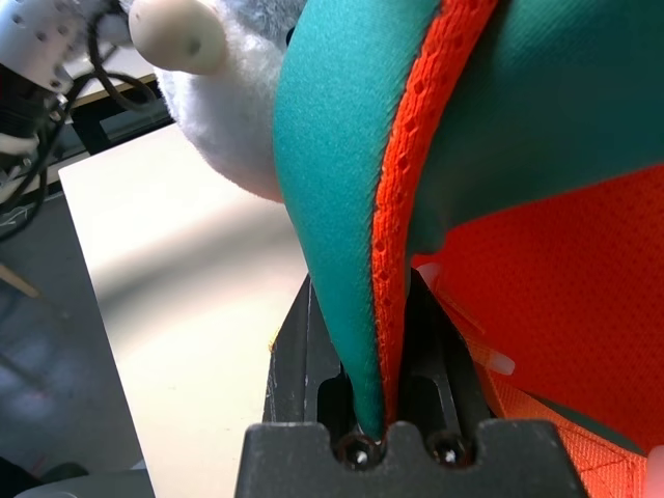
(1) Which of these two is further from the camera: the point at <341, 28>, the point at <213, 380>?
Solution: point at <213, 380>
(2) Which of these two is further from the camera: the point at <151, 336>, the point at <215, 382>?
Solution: point at <151, 336>
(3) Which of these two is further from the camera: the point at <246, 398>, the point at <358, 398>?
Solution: point at <246, 398>
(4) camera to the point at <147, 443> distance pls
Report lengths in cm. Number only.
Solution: 24.9
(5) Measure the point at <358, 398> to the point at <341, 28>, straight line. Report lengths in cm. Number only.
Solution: 6.7
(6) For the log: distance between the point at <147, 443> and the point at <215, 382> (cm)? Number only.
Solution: 5.2
